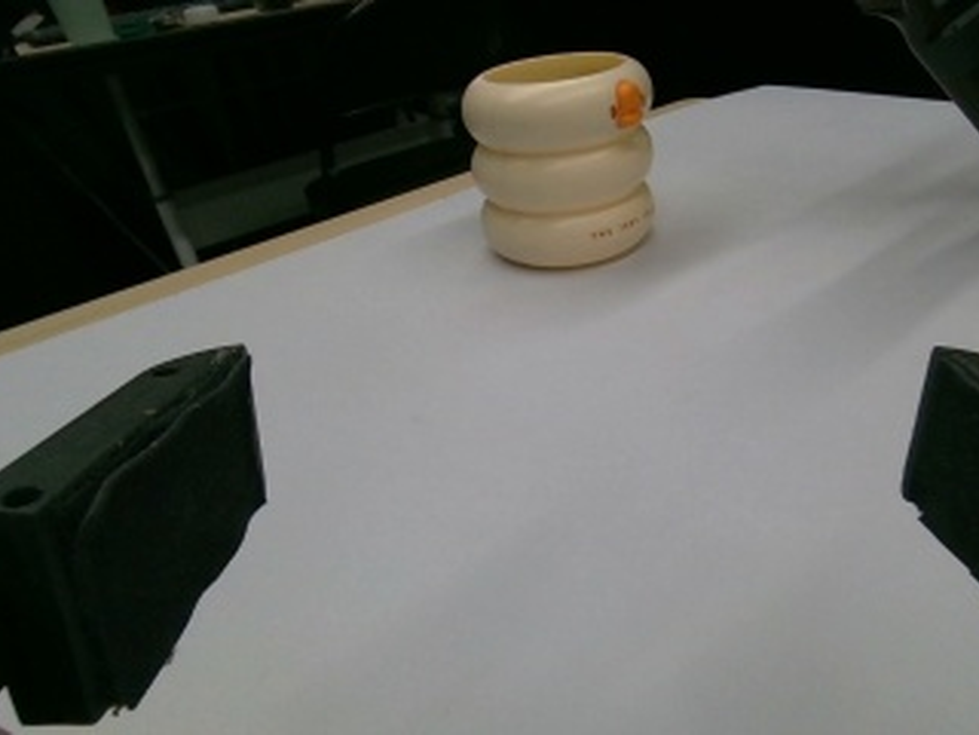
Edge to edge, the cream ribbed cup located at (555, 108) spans 9.7 cm.
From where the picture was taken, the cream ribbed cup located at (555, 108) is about 32.5 cm away.
